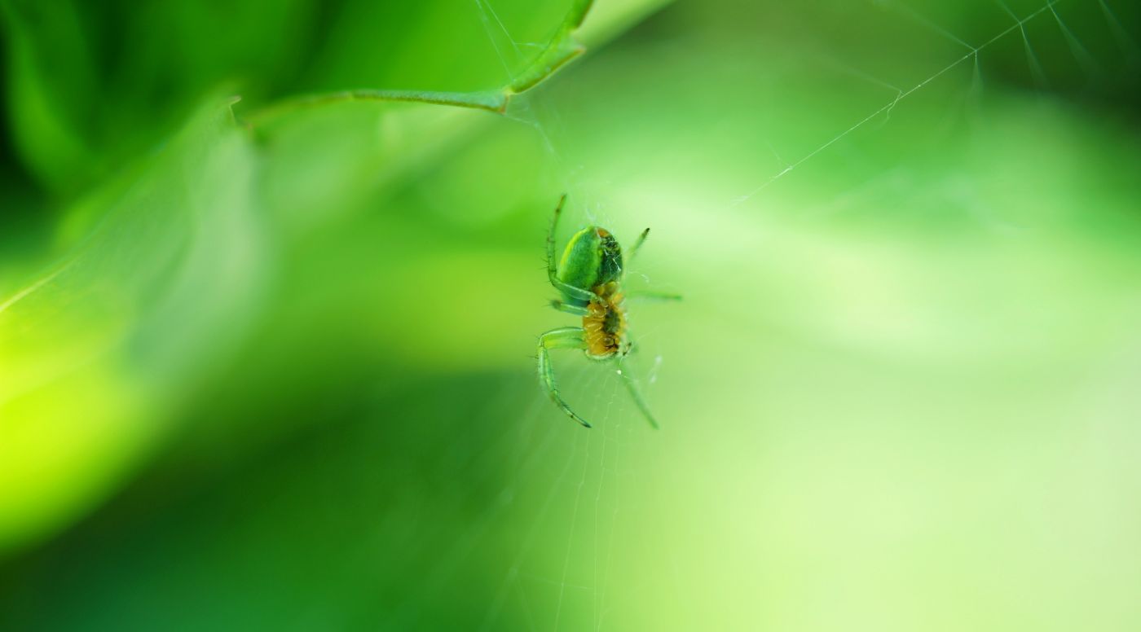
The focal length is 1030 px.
camera-to-green spider distance ... 4.8 cm
Euclidean the spot at pixel [538, 497]–the green spider @ [593, 304] ... 1.2 cm
the spot at pixel [261, 506] camera range ... 3.7 cm
the spot at pixel [1052, 365] distance from lens ... 4.0 cm
the spot at pixel [696, 421] z distance from camera ... 4.1 cm
straight-line distance the spot at pixel [261, 506] to the spot at pixel [1052, 365] ... 3.1 cm
